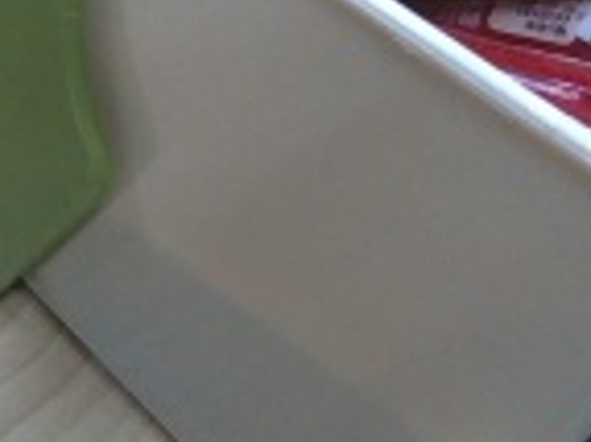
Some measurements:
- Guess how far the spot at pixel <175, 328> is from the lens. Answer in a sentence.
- The spot at pixel <175, 328> appears at a camera distance of 14.3 centimeters.
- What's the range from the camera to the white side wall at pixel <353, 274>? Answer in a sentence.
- From the viewpoint of this photo, the white side wall at pixel <353, 274> is 10.0 centimeters away.
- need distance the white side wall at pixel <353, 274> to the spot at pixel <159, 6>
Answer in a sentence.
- The distance separating the white side wall at pixel <353, 274> and the spot at pixel <159, 6> is roughly 3.5 centimeters.
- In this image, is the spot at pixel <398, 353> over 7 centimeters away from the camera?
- yes
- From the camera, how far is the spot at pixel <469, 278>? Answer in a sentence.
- Seen from the camera, the spot at pixel <469, 278> lies at a depth of 9.0 centimeters.
